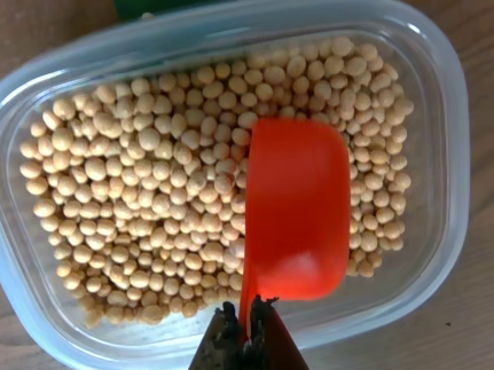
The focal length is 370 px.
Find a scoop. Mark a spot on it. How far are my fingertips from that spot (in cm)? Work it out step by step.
Where the fingertips would meet: at (233, 340), depth ~ 9.5 cm
Scoop: at (297, 207), depth ~ 10.5 cm
Ahead = object depth - fingertip depth = 10.5 - 9.5 = 1.0 cm
Right of the fingertips ~ 1.8 cm
Down from the fingertips ~ -3.4 cm
Distance = sqrt(ahead**2 + right**2 + down**2) = sqrt(1.0**2 + 1.8**2 + (-3.4)**2) = 4.0 cm
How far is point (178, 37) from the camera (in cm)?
10.6
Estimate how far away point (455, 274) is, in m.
0.226
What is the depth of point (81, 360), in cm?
13.3
